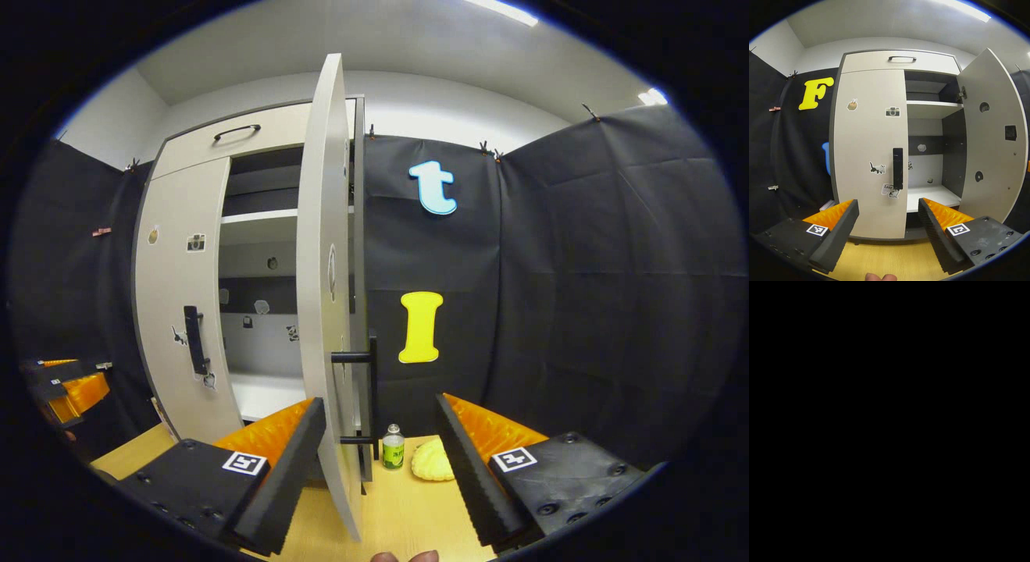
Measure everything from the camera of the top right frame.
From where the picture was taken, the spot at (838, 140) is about 40cm away.
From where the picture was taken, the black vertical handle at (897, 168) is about 36cm away.
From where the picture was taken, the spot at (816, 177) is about 80cm away.
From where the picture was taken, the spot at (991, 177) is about 28cm away.
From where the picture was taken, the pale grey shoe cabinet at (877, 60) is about 42cm away.
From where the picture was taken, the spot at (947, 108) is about 48cm away.
